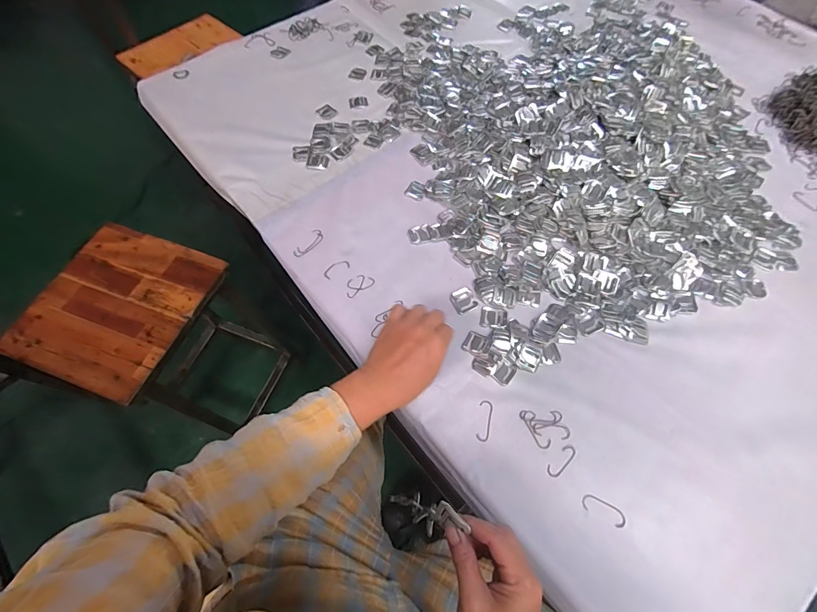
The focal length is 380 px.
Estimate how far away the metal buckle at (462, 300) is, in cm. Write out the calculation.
Edges: (457, 289), (468, 311)
Real size ≈ 3.4 cm
Size in pixels = √((468 − 457)² + (311 − 289)²) = 25 px
Distance = focal length × real size / size in pixels = 380 × 3.4 / 25 = 51.7 cm
